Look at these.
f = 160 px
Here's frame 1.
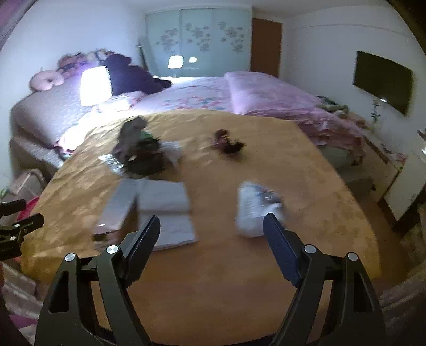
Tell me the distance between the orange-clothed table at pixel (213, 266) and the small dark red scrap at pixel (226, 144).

around 18.0 centimetres

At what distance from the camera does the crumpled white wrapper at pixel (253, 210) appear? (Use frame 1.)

around 16.5 centimetres

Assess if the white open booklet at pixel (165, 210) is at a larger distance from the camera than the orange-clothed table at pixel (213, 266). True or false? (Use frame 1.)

true

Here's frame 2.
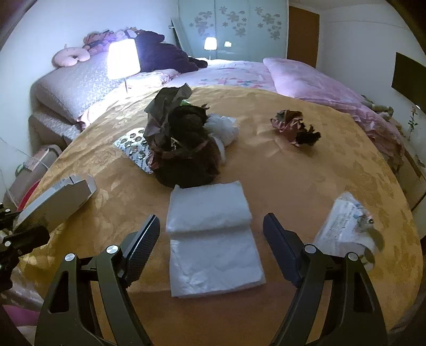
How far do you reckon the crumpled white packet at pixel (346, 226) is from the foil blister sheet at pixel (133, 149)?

around 22.0 centimetres

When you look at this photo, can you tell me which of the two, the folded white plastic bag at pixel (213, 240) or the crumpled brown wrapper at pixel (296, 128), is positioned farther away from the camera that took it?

the crumpled brown wrapper

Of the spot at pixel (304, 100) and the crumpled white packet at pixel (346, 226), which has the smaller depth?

the crumpled white packet at pixel (346, 226)

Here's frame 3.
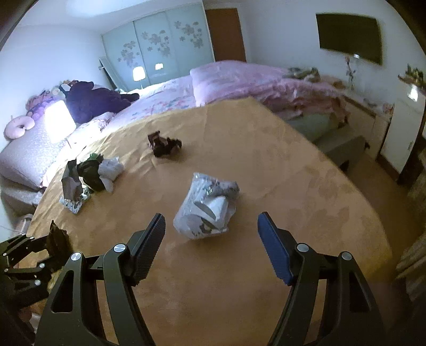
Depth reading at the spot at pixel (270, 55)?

around 246.5 centimetres

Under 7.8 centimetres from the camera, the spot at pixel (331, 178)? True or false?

false

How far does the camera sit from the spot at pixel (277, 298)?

around 9.4 centimetres

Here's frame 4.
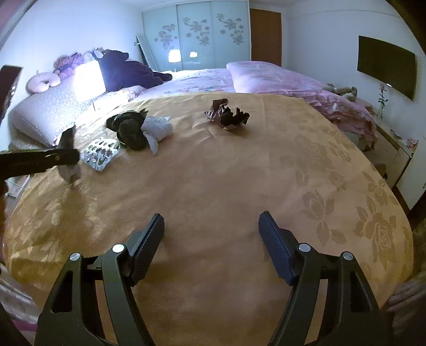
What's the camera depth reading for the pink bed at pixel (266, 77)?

around 70.3 centimetres

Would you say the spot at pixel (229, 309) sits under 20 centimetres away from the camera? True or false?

true

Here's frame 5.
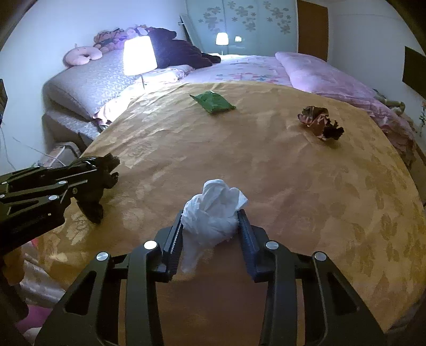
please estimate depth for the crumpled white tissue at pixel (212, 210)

around 10.7 centimetres

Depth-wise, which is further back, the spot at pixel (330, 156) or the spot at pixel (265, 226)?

the spot at pixel (330, 156)

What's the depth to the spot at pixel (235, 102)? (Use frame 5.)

around 27.1 centimetres

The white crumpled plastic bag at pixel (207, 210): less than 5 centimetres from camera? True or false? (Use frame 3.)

false

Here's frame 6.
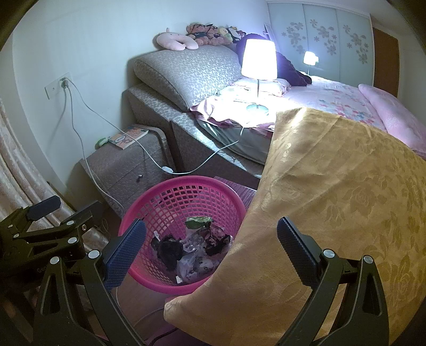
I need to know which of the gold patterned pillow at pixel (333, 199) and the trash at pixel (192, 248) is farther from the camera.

the trash

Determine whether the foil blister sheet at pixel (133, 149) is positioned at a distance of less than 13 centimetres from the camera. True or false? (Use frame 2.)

false

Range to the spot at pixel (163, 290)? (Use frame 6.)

around 15.5 centimetres

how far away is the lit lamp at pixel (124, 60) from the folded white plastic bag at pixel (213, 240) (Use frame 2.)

around 78.8 centimetres

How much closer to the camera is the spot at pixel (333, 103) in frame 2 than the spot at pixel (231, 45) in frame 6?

80.4 centimetres

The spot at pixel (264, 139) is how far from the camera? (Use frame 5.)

around 19.4 centimetres

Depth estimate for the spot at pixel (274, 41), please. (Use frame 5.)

around 225.3 centimetres

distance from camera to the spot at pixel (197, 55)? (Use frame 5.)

around 115.6 centimetres

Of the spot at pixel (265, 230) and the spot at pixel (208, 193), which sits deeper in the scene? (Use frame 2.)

the spot at pixel (208, 193)

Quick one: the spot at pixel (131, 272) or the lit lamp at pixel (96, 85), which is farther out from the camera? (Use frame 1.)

the lit lamp at pixel (96, 85)

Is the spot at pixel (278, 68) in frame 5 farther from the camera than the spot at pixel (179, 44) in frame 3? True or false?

false

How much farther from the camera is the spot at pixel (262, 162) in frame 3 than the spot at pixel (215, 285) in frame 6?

9.6 centimetres

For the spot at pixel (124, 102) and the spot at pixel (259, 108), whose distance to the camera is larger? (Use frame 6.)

the spot at pixel (124, 102)

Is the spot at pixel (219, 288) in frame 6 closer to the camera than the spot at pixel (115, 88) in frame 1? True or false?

true

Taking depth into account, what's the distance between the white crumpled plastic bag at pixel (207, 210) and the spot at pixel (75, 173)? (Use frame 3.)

around 22.5 centimetres

